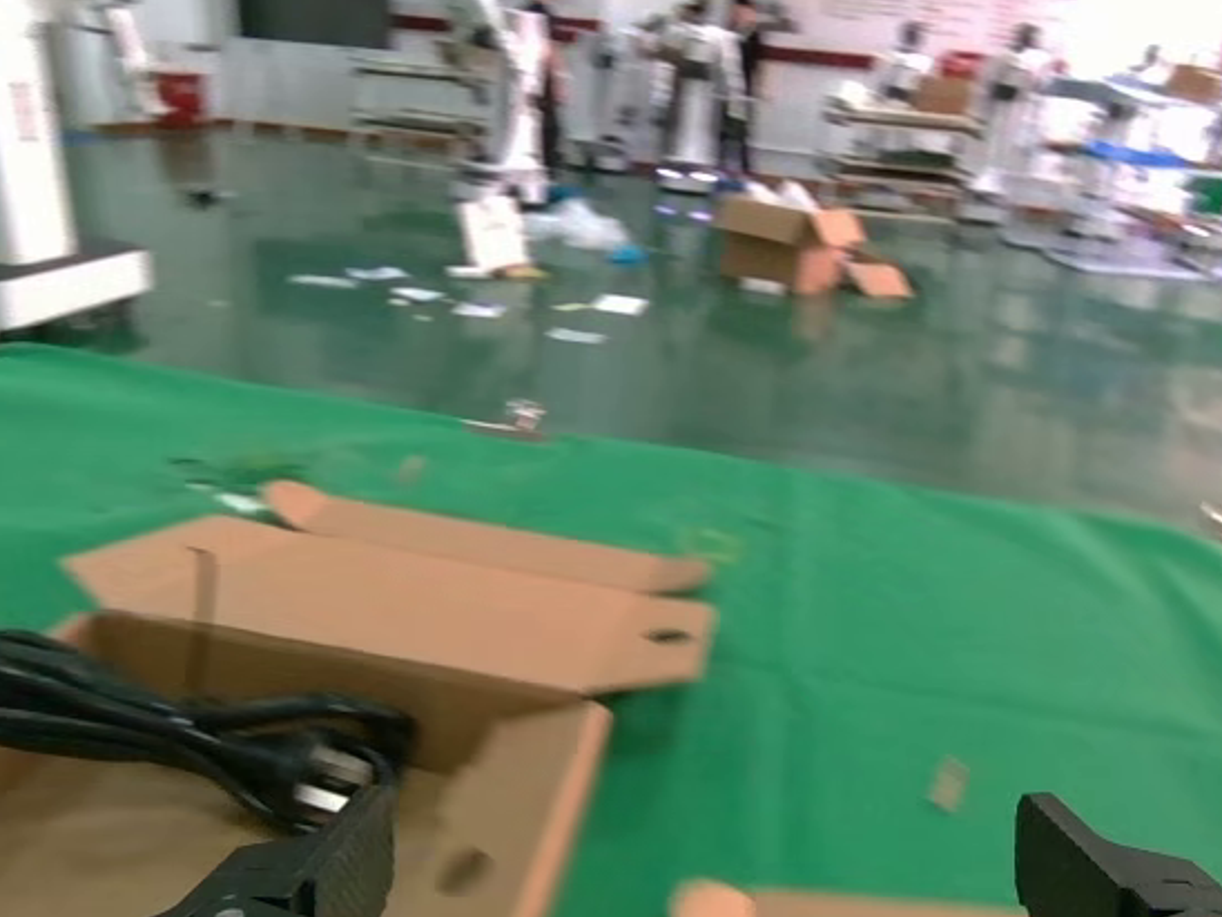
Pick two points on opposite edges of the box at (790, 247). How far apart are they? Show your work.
Physical size ≈ 56.1 cm
Edge pixels: (725, 239), (845, 254)
Size in the image = sqrt((845 - 725)^2 + (254 - 239)^2) = 121 px
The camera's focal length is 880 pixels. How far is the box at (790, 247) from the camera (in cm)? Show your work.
Depth = focal length * physical size / size in the image = 880 * 56.1 / 121 = 408.0 cm
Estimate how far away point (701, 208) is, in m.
5.233
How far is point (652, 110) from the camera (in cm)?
535.4
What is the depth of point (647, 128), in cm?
540.6
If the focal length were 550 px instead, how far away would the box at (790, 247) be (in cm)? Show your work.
Depth = focal length * physical size / size in the image = 550 * 56.1 / 121 = 255.0 cm
